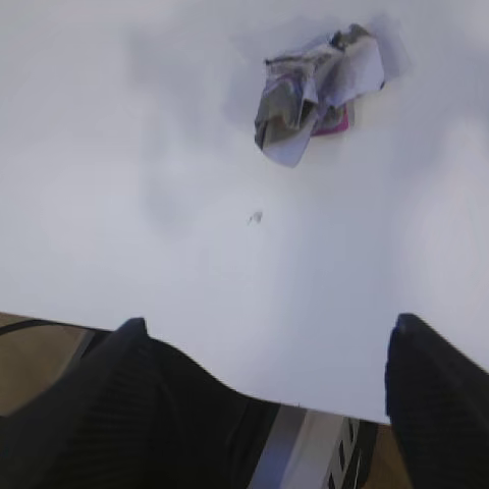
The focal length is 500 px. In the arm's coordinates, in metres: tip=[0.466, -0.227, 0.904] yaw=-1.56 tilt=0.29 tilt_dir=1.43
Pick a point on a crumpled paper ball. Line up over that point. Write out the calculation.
Crumpled paper ball: pixel (312, 91)
Spot straight below the gripper: (332, 192)
Gap right in the image ≈ -0.007 m
Gap up in the image ≈ 0.046 m
Image right, in the arm's axes = (cos(yaw), sin(yaw)) = (cos(-1.56), sin(-1.56)) = (0.011, -1.000)
Image up, in the arm's axes = (-sin(yaw), cos(yaw)) = (1.000, 0.011)
Move = gap right * image right + gap up * image up = -0.007 * (0.011, -1.000) + 0.046 * (1.000, 0.011) = (0.046, 0.008) m
New position = tip + move = (0.466, -0.227) + (0.046, 0.008) = (0.512, -0.219) m
Distance to move = sqrt(0.046^2 + 0.008^2) = 0.047 m
Lined up already (within 0.02 m)? 0.047 >= 0.02, so no
